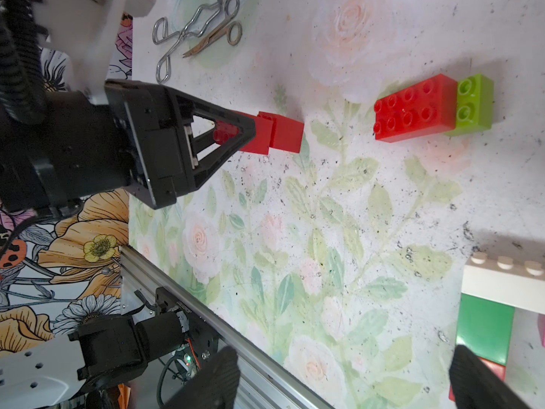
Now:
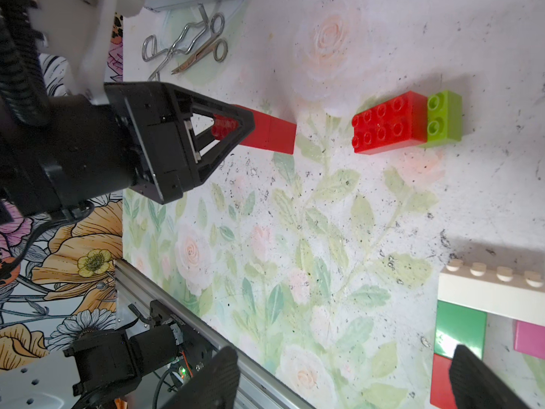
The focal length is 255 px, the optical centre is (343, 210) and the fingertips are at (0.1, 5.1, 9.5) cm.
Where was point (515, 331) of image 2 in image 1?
[544, 327]
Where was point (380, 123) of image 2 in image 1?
[406, 107]
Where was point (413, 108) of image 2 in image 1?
[443, 92]
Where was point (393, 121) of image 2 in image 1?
[421, 105]
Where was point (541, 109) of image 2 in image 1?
out of view
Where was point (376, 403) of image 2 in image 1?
[388, 397]
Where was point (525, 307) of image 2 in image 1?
out of view
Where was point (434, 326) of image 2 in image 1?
[455, 320]
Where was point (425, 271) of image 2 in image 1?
[446, 264]
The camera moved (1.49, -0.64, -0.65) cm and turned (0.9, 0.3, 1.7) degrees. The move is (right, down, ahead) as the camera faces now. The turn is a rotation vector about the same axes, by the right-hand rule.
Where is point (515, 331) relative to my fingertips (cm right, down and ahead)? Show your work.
Match in image 1: (544, 327)
Lens distortion: small
Corrected for the turn = (544, 327) rotated by (-0.9, -0.3, -1.7) degrees = (547, 325)
Shift in x = 547 - 515 = 32 px
Pixels from centre = 547 - 343 = 204 px
Depth = (focal length * move right - pixels from centre * move ahead) / shift = (255 * 1.49 - 204 * (-0.65)) / 32 = (379.95 - (-132.6)) / 32 = 512.55 / 32 = 16.0 cm
Right of the camera ~ 10.8 cm
Down from the camera ~ 7.0 cm
From the fingertips = (right, down, depth) - fingertips = (10.8, 7.0, 16.0) - (0.1, 5.1, 9.5) = (10.7, 1.9, 6.5) cm
Would closing now pinch that exact spot? no
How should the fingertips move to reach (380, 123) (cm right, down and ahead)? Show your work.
Match in image 1: (406, 107)
Lens distortion: small
Corrected for the turn = (406, 107) rotated by (-0.9, -0.3, -1.7) degrees = (401, 110)
Shift in x = 401 - 380 = 21 px
Pixels from centre = 401 - 343 = 58 px
Depth = (focal length * move right - pixels from centre * move ahead) / shift = (255 * 1.49 - 58 * (-0.65)) / 21 = (379.95 - (-37.7)) / 21 = 417.65 / 21 = 19.9 cm
Right of the camera ~ 2.9 cm
Down from the camera ~ -6.4 cm
From the fingertips = (right, down, depth) - fingertips = (2.9, -6.4, 19.9) - (0.1, 5.1, 9.5) = (2.8, -11.5, 10.4) cm
Would closing now pinch that exact spot? no
